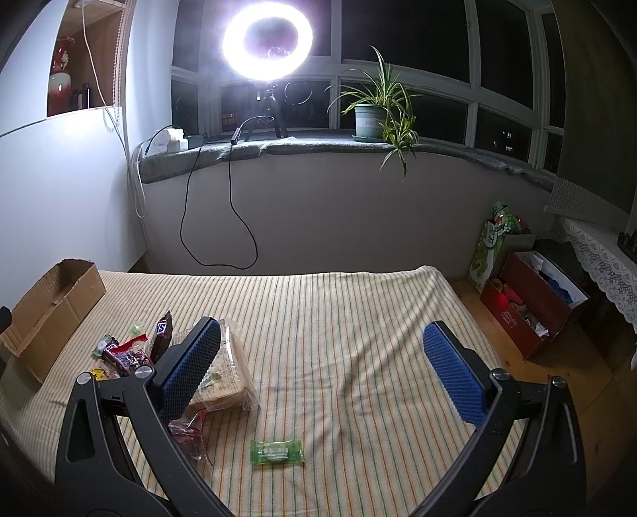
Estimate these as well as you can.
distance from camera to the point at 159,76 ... 0.600 meters.
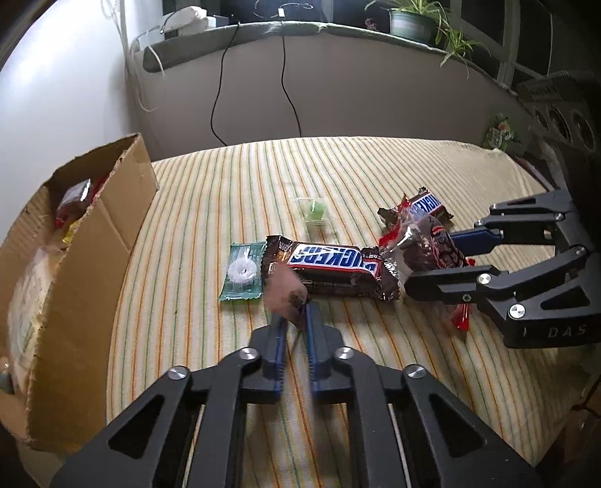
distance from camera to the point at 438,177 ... 0.227 meters.
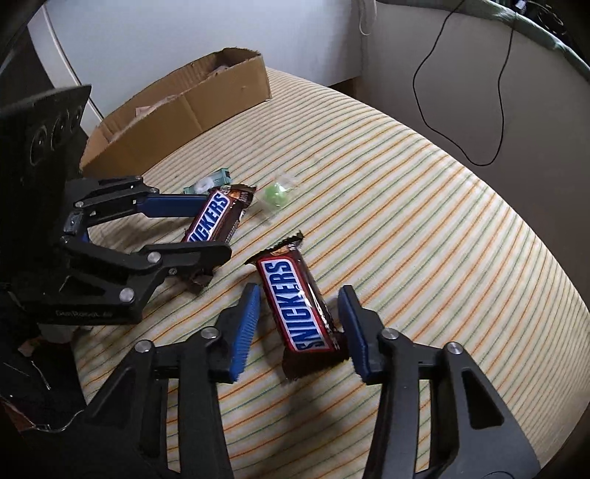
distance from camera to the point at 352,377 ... 0.102 meters.
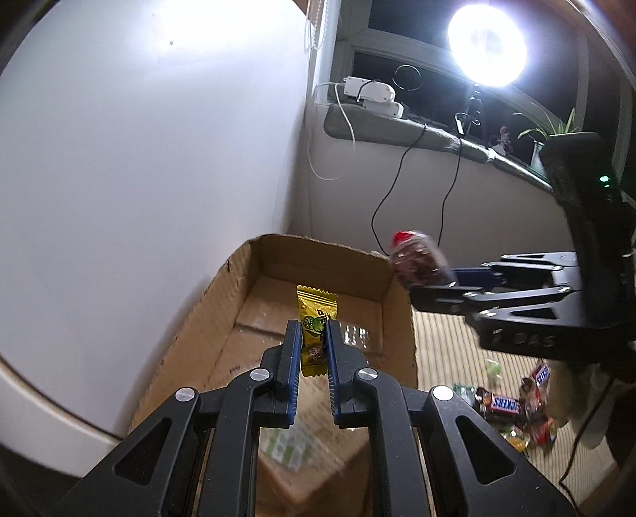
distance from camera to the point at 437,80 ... 0.956 meters.
